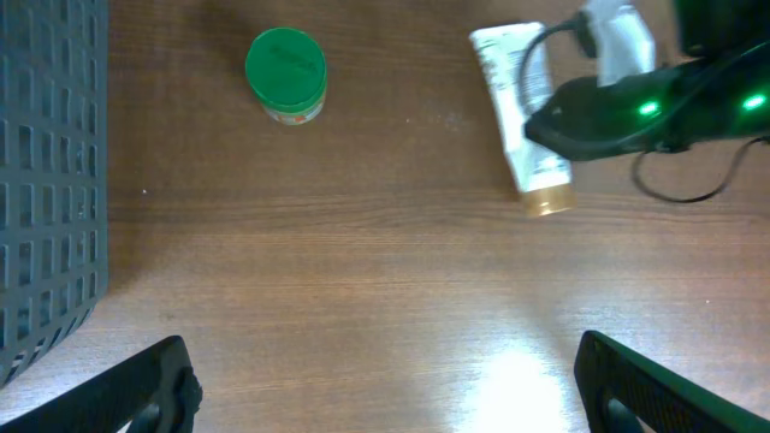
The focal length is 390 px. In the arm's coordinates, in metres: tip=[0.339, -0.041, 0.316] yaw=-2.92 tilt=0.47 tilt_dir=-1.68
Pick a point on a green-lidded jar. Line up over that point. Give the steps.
Green-lidded jar: at (284, 59)
Where the gripper would land: (334, 245)
Offset right in the image ≈ -0.047 m
Offset up in the image ≈ 0.161 m
Image right, in the arm's axes = (cos(yaw), sin(yaw)) = (cos(-2.92), sin(-2.92)) = (-0.976, -0.220)
Image up, in the arm's axes = (-sin(yaw), cos(yaw)) = (0.220, -0.976)
Move = offset right × image right + offset up × image up = -0.047 × (-0.976, -0.220) + 0.161 × (0.220, -0.976) = (0.081, -0.147) m
Target = tip + move = (0.339, -0.041) + (0.081, -0.147) = (0.420, -0.188) m
Distance to move = √(0.081² + (-0.147)²) = 0.168 m
Already lined up (within 0.02 m)? 0.168 ≥ 0.02, so no
